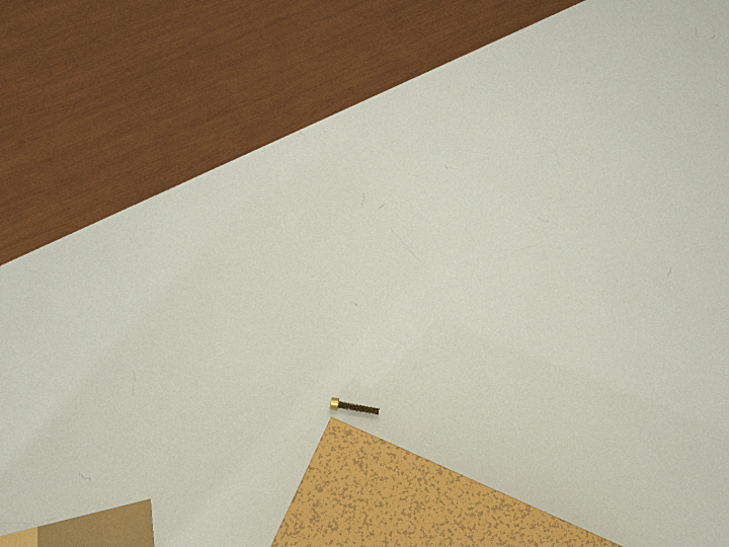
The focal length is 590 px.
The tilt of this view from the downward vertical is 27 degrees.
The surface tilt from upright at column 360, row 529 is 90 degrees.
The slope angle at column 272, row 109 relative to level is 0 degrees.
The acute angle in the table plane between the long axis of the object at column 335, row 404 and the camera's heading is 81 degrees.
